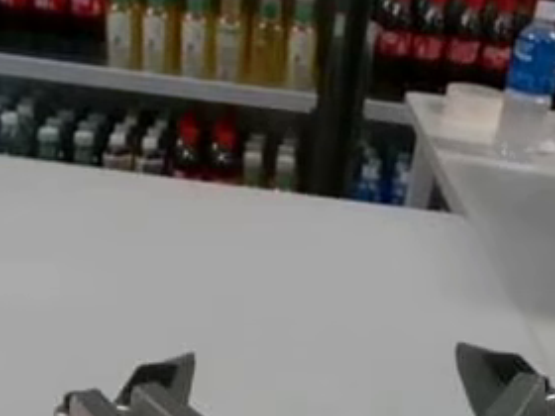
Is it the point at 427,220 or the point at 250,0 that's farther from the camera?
point at 250,0
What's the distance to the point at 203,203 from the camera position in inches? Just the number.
24.0
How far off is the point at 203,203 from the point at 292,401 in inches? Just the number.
10.7
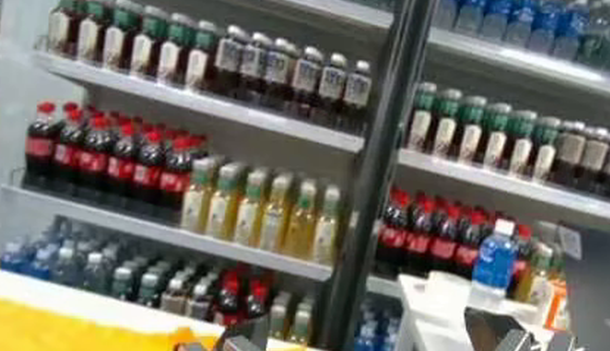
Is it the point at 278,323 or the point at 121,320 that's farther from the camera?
point at 278,323
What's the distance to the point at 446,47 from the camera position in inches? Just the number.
49.9
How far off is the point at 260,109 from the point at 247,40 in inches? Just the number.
7.1
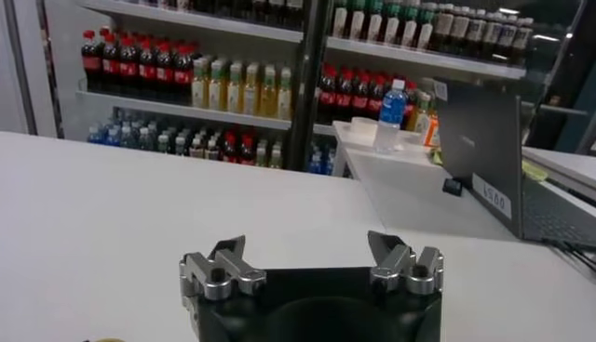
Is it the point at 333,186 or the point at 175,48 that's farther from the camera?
point at 175,48
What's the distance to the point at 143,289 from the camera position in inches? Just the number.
12.2
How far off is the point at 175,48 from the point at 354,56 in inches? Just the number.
31.0
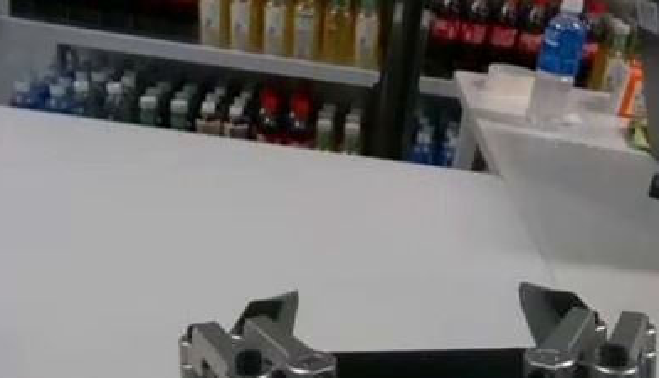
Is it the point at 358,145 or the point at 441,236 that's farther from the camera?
point at 358,145
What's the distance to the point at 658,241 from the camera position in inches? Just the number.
21.3
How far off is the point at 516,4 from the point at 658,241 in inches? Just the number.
34.4
